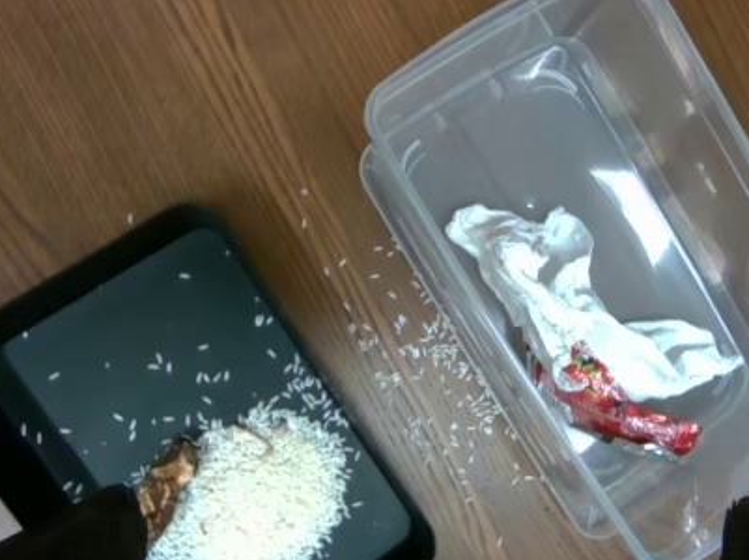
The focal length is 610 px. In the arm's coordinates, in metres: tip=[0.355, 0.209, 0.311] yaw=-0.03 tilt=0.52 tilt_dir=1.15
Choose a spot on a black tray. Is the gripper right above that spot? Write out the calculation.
Black tray: pixel (43, 370)
Spot straight below the gripper: (333, 364)
Error right in the image ≈ -0.176 m
Error up in the image ≈ -0.003 m
Image right, in the arm's axes = (cos(yaw), sin(yaw)) = (cos(-0.03), sin(-0.03)) = (1.000, -0.030)
Image up, in the arm's axes = (-sin(yaw), cos(yaw)) = (0.030, 1.000)
Move = error right · image right + error up · image up = -0.176 · (1.000, -0.030) + (-0.003) · (0.030, 1.000) = (-0.176, 0.002) m
New position = tip + move = (0.355, 0.209) + (-0.176, 0.002) = (0.179, 0.211) m
Distance to move = √((-0.176)² + 0.002²) = 0.176 m
Lined up (within 0.02 m)? 0.176 ≥ 0.02, so no
